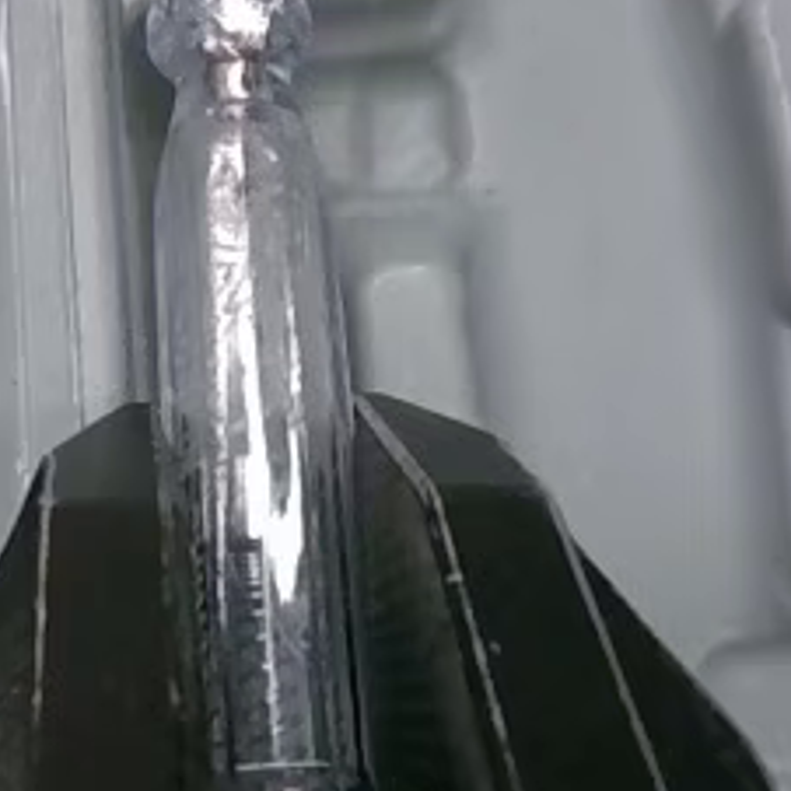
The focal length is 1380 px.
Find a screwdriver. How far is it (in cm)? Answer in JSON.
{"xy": [257, 400], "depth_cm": 9.9}
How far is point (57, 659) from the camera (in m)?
0.068
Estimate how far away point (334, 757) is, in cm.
8.9
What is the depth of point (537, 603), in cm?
7.0
